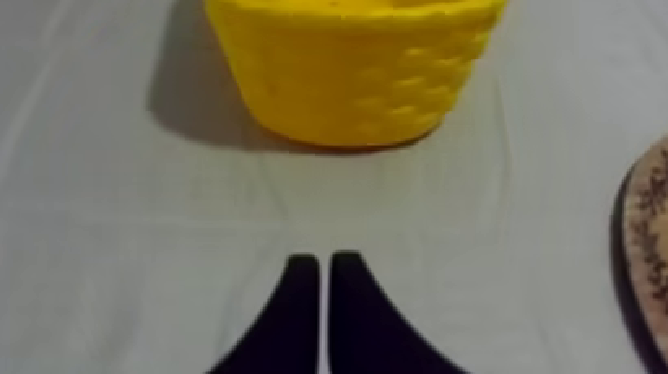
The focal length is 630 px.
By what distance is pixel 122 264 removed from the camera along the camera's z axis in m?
0.346

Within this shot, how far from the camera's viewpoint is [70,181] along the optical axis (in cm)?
39.2

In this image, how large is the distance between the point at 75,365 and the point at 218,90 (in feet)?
0.790

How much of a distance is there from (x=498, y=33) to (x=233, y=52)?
10.97 inches

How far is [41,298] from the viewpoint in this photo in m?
0.324

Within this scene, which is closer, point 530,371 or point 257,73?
point 530,371

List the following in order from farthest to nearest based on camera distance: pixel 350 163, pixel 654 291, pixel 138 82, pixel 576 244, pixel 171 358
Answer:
1. pixel 138 82
2. pixel 350 163
3. pixel 576 244
4. pixel 654 291
5. pixel 171 358

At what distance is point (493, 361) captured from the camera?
317 mm

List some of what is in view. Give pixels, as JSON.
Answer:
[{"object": "basket", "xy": [355, 5]}]

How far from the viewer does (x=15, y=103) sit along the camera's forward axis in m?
0.443

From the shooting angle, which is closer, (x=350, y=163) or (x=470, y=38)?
(x=470, y=38)

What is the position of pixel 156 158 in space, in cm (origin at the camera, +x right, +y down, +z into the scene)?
(-11.8, -1.9, 41.0)

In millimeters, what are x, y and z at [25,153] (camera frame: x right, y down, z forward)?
(-217, -22, 405)

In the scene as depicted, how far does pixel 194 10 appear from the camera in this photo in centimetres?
54.0

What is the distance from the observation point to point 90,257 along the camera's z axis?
1.140ft

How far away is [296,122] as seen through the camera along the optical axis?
0.401 m

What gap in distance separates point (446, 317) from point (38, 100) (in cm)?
34.1
